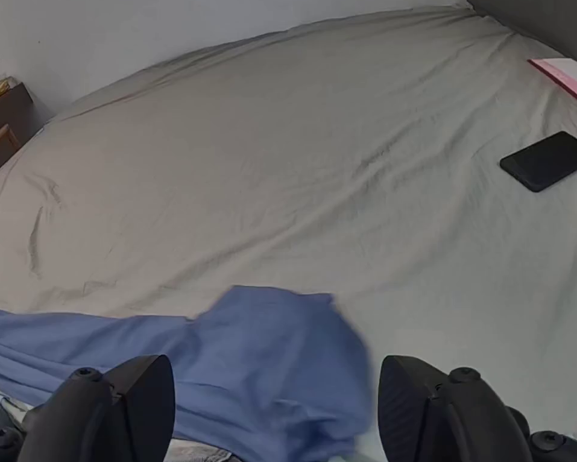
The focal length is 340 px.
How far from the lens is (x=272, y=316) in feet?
1.055

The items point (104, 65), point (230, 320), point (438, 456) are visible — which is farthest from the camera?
point (104, 65)

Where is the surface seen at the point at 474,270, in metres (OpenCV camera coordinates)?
(0.193, 0.043, 0.324)

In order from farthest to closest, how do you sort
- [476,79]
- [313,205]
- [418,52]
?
[418,52]
[476,79]
[313,205]

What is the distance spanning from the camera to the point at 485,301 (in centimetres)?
29.7

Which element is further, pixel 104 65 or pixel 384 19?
pixel 104 65

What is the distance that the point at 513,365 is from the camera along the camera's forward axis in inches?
9.70

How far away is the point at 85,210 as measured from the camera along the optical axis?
60.0cm

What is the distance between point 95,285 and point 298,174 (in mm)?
340

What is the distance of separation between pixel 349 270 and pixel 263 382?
0.493 ft

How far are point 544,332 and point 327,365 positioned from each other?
208mm

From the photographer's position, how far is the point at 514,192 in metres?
0.379

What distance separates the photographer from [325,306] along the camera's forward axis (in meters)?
0.332

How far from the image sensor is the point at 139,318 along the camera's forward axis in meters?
0.371

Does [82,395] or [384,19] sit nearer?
[82,395]

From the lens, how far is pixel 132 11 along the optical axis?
3.973 ft

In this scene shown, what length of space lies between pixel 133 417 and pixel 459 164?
480 mm

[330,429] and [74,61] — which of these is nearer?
[330,429]

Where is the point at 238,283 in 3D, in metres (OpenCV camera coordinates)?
(-0.057, 0.060, 0.384)

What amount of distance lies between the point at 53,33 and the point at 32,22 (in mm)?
151

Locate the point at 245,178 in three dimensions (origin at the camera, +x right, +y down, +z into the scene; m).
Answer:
(-0.068, -0.083, 0.532)

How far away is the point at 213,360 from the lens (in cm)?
30.3

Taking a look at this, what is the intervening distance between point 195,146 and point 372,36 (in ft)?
2.281
